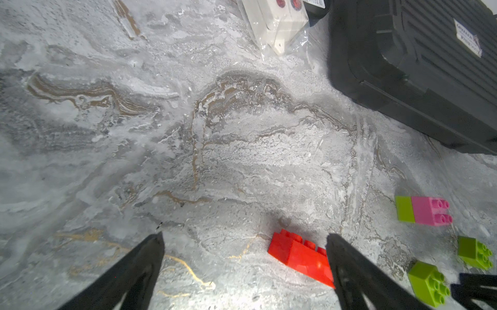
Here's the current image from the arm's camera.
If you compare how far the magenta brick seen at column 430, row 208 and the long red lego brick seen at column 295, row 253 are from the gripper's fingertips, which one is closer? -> the long red lego brick
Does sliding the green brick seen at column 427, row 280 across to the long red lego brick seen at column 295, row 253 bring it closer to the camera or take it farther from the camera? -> closer
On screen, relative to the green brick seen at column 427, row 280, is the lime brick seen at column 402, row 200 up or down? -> up
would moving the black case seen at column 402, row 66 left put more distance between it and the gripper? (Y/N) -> N
